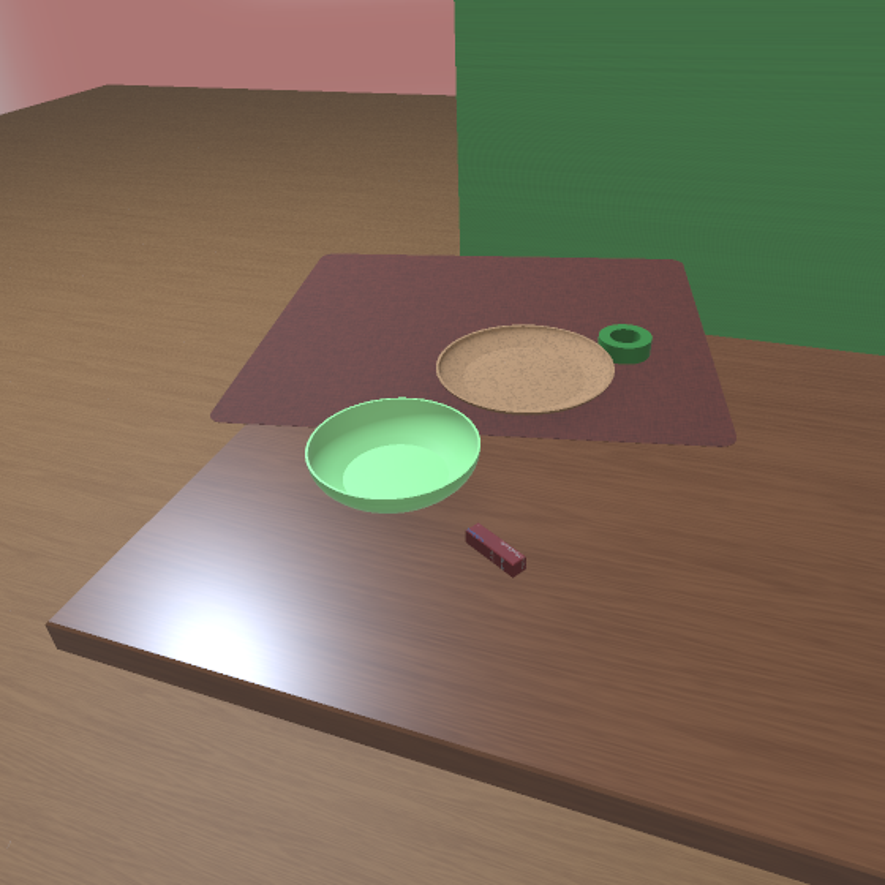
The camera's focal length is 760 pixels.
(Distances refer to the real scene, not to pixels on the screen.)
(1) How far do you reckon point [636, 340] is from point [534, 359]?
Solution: 11.3 cm
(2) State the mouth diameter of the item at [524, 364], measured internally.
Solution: 17.2 cm
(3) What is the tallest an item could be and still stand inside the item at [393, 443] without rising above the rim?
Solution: 3.2 cm
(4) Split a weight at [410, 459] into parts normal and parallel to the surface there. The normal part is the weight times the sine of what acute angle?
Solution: 90°
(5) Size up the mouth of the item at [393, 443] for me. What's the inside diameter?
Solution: 13.8 cm
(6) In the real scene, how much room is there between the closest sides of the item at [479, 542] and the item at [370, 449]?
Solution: 3.1 cm
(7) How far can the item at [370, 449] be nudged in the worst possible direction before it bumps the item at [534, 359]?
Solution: 4.6 cm
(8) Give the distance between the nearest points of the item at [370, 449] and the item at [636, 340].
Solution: 21.7 cm
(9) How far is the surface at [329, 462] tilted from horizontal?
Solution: 40°
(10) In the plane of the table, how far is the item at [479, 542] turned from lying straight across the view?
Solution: 50°
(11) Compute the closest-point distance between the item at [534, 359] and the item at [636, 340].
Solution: 0.5 cm
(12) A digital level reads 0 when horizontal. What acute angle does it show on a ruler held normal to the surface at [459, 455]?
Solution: 52°
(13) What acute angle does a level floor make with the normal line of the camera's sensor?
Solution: 35°
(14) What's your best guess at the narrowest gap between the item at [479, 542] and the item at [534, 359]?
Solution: 15.0 cm
